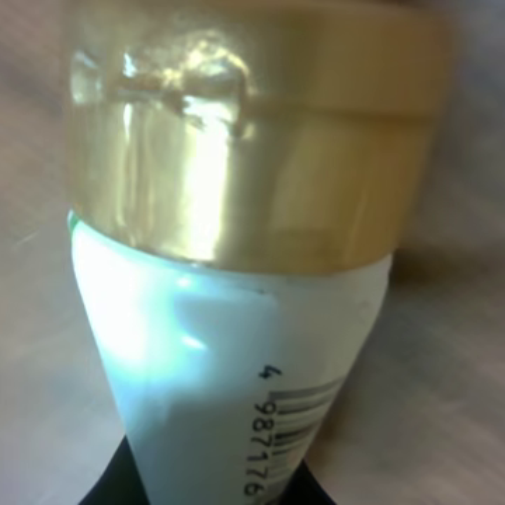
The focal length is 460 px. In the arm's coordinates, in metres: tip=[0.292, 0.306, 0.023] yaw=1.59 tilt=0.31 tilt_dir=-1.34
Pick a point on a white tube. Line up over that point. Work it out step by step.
White tube: at (244, 399)
Spot straight below the gripper: (249, 330)
Gap right in the image ≈ 0.008 m
Gap up in the image ≈ 0.019 m (measured in the arm's xy plane; from this camera angle, the point appears below the landing spot)
Image right, in the arm's axes = (cos(yaw), sin(yaw)) = (cos(1.59), sin(1.59)) = (-0.019, 1.000)
Image up, in the arm's axes = (-sin(yaw), cos(yaw)) = (-1.000, -0.019)
Move = gap right × image right + gap up × image up = 0.008 × (-0.019, 1.000) + 0.019 × (-1.000, -0.019) = (-0.019, 0.008) m
Target = tip + move = (0.292, 0.306) + (-0.019, 0.008) = (0.273, 0.314) m
Distance to move = √((-0.019)² + 0.008²) = 0.021 m
Lined up already (within 0.02 m)? 0.021 ≥ 0.02, so no
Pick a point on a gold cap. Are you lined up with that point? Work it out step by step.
Gold cap: at (254, 105)
Spot straight below the gripper: (249, 330)
Gap right in the image ≈ 0.000 m
Gap up in the image ≈ 0.059 m
Image right, in the arm's axes = (cos(yaw), sin(yaw)) = (cos(1.59), sin(1.59)) = (-0.019, 1.000)
Image up, in the arm's axes = (-sin(yaw), cos(yaw)) = (-1.000, -0.019)
Move = gap right × image right + gap up × image up = 0.000 × (-0.019, 1.000) + 0.059 × (-1.000, -0.019) = (-0.059, -0.001) m
Target = tip + move = (0.292, 0.306) + (-0.059, -0.001) = (0.233, 0.305) m
Distance to move = √((-0.059)² + (-0.001)²) = 0.059 m
Lined up (within 0.02 m)? 0.059 ≥ 0.02, so no
